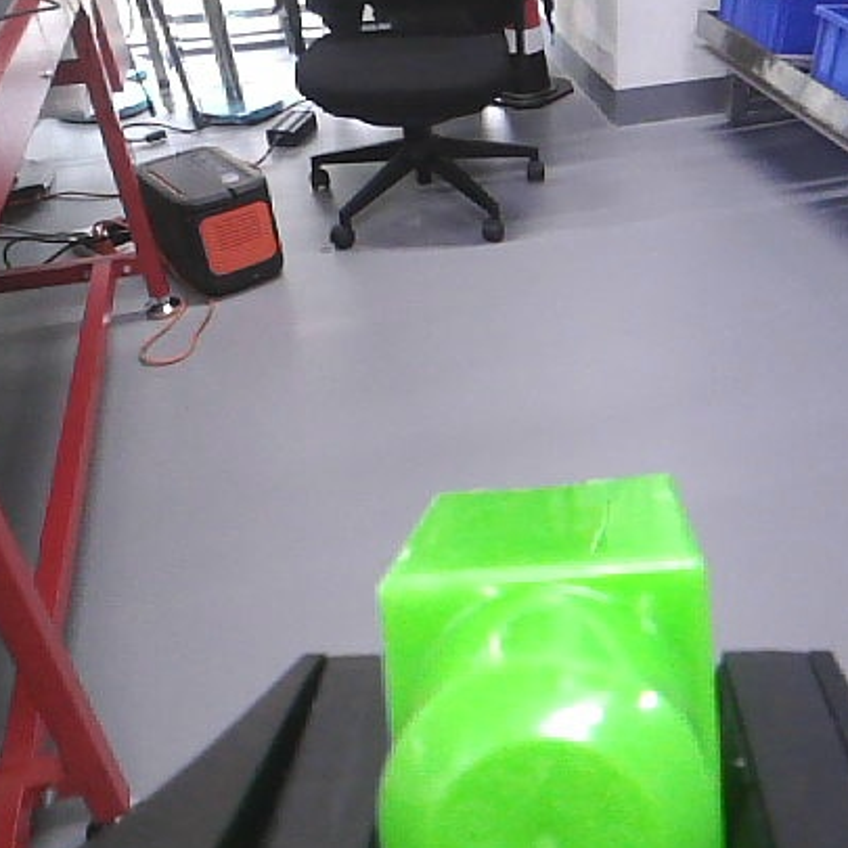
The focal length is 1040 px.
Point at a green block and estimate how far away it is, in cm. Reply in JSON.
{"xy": [553, 792], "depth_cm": 8.1}
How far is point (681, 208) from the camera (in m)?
2.662
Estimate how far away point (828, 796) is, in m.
0.088
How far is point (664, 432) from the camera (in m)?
1.930
